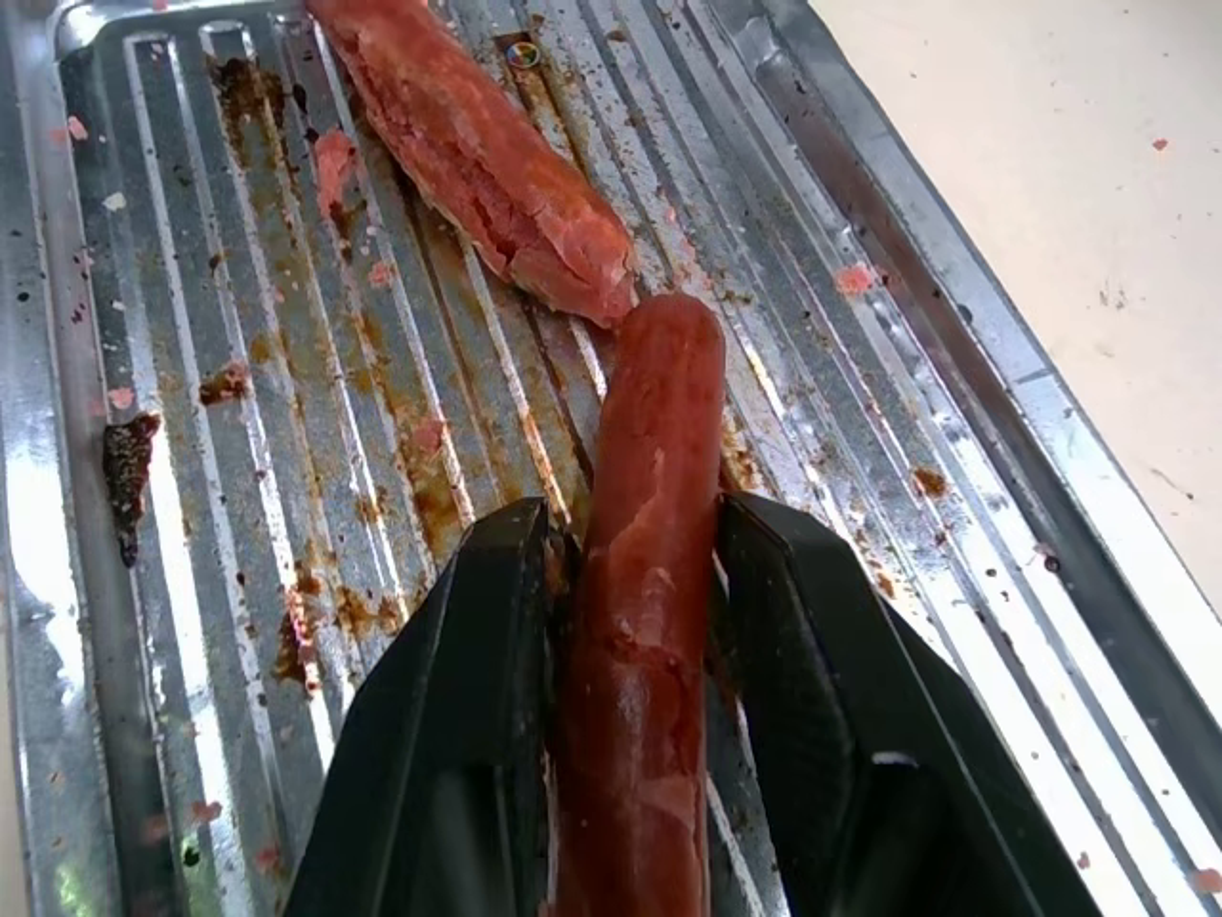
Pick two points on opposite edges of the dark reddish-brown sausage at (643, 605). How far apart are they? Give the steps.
Actual size ≈ 1.6 cm
Edges: (573, 603), (706, 607)
Apparent size = sqrt((706 - 573)^2 + (607 - 603)^2) = 133 px
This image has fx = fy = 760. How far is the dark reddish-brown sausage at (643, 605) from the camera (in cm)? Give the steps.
Depth = focal length * actual size / apparent size = 760 * 1.6 / 133 = 9.1 cm
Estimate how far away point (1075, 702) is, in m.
0.110
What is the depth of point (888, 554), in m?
0.118
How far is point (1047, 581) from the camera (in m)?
0.116
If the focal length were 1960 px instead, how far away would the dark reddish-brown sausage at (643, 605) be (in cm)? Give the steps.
Depth = focal length * actual size / apparent size = 1960 * 1.6 / 133 = 23.6 cm
